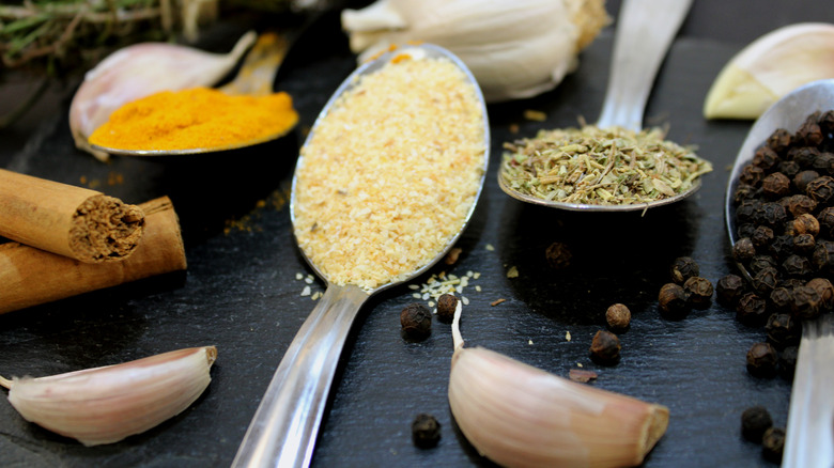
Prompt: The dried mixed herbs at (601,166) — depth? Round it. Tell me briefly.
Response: Somewhere near 15 cm.

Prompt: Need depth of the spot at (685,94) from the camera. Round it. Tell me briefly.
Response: Somewhere near 20 cm.

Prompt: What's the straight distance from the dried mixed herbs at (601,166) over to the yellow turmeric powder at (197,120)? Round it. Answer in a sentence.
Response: It's about 8 cm.

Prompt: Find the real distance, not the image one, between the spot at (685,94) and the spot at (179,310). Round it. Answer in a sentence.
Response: My estimate is 12 cm.

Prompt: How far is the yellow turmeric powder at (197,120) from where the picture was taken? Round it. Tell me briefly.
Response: 17 cm, roughly.

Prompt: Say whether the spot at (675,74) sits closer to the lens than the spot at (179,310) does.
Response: No.

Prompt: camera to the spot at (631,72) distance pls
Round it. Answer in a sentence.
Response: Its depth is about 19 cm.

